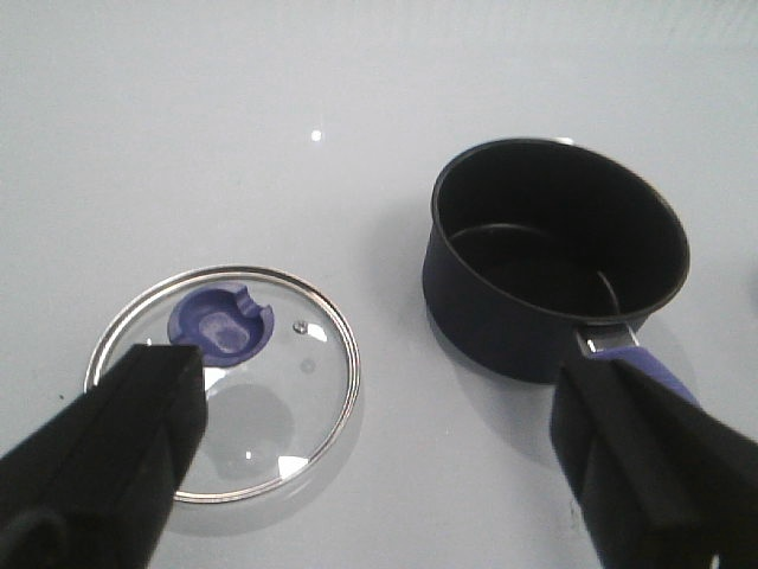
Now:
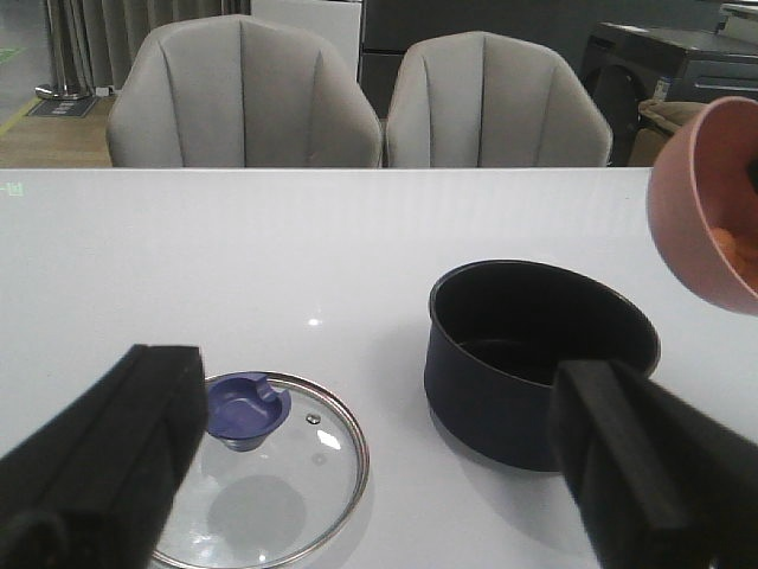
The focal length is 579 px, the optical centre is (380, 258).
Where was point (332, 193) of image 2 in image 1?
[323, 25]
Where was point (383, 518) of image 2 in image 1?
[373, 432]
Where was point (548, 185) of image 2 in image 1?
[577, 14]
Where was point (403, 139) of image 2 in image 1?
out of view
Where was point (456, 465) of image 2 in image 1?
[451, 372]
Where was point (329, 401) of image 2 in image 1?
[318, 301]
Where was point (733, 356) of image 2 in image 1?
out of view
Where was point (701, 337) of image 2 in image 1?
[727, 219]
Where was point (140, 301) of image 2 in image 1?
[105, 171]
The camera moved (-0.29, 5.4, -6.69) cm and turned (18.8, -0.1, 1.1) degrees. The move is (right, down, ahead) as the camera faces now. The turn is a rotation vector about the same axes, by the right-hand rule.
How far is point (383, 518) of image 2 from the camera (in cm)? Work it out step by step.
Match in image 1: (373, 432)
Lens distortion: small
With the camera's turn undone = (373, 432) rotated by (-18.8, 0.1, -1.1) degrees = (379, 672)
Parallax in y = 672 - 518 = 154 px
Pixels from centre = 672 - 258 = 414 px
Depth = (focal length * move down - pixels from centre * move ahead) / parallax = (579 * 5.4 - 414 * (-6.69)) / 154 = (3126.6 - (-2769.66)) / 154 = 5896.26 / 154 = 38.3 cm
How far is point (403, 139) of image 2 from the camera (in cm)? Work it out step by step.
Match in image 1: out of view, so can't triangulate
Estimated depth ~ 112.9 cm
